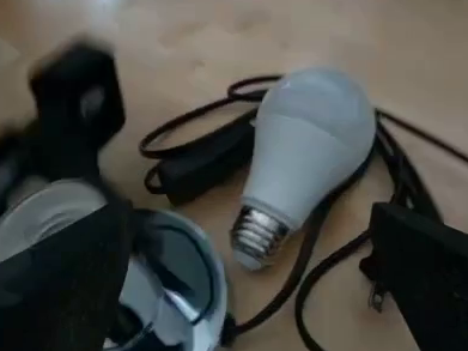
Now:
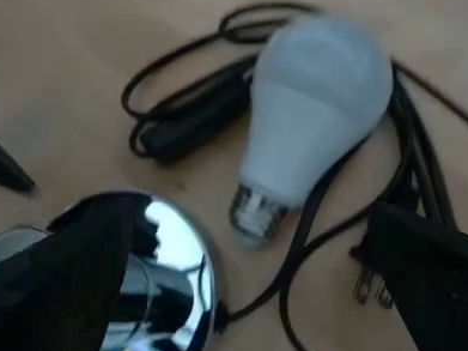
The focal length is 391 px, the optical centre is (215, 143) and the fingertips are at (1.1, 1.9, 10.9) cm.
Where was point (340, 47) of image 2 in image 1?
[332, 88]
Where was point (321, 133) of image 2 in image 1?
[318, 153]
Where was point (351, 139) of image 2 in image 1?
[345, 161]
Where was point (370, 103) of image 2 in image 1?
[358, 129]
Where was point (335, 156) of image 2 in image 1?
[333, 181]
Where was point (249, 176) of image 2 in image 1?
[252, 196]
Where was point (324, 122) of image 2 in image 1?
[320, 144]
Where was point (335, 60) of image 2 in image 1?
[328, 97]
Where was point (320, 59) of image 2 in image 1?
[315, 97]
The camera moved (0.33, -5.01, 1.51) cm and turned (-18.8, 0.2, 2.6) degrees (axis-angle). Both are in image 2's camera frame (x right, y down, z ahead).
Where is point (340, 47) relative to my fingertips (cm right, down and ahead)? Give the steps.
Match in image 1: (332, 88)
Lens distortion: small
Corrected for the turn = (332, 88) rotated by (18.8, -0.2, -2.6) degrees = (337, -61)
Disparity in y = -61 - 47 = -108 px
Pixels from centre = -61 - 143 = -204 px
Depth = (focal length * move down - pixels from centre * move ahead) / disparity = (391 * (-5.01) - (-204) * 1.51) / (-108) = (-1958.91 - (-308.04)) / (-108) = -1650.87 / (-108) = 15.3 cm
Right of the camera = (x - centre x) * depth / focal length = (340 - 215) * 15.3 / 391 = 4.9 cm
Down from the camera = (y - centre y) * depth / focal length = (47 - 143) * 15.3 / 391 = -3.8 cm
Offset = (right, down, depth) - fingertips = (4.9, -3.8, 15.3) - (1.1, 1.9, 10.9) = (3.8, -5.7, 4.4) cm
Between the fingers? no
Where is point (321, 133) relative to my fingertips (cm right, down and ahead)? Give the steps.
Match in image 1: (318, 153)
Lens distortion: small
Corrected for the turn = (318, 153) rotated by (18.8, -0.2, -2.6) degrees = (319, 16)
Disparity in y = 16 - 133 = -117 px
Pixels from centre = 16 - 143 = -127 px
Depth = (focal length * move down - pixels from centre * move ahead) / disparity = (391 * (-5.01) - (-127) * 1.51) / (-117) = (-1958.91 - (-191.77)) / (-117) = -1767.14 / (-117) = 15.1 cm
Right of the camera = (x - centre x) * depth / focal length = (321 - 215) * 15.1 / 391 = 4.1 cm
Down from the camera = (y - centre y) * depth / focal length = (133 - 143) * 15.1 / 391 = -0.4 cm
Offset = (right, down, depth) - fingertips = (4.1, -0.4, 15.1) - (1.1, 1.9, 10.9) = (3.0, -2.3, 4.2) cm
Between the fingers? no
